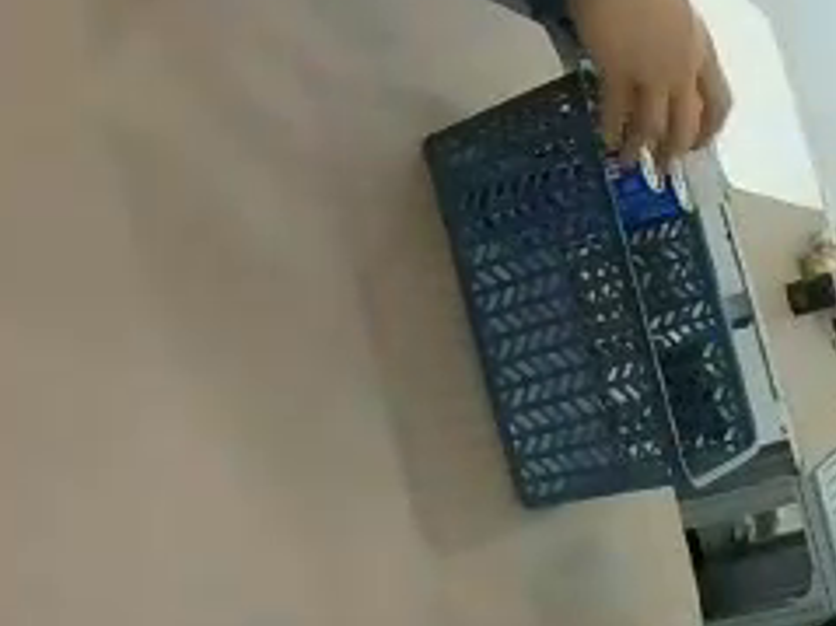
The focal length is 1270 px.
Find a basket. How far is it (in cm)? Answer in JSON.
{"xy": [596, 299], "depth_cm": 80.3}
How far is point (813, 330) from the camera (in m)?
2.773
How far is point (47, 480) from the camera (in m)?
0.490
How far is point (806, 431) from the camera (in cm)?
253.3
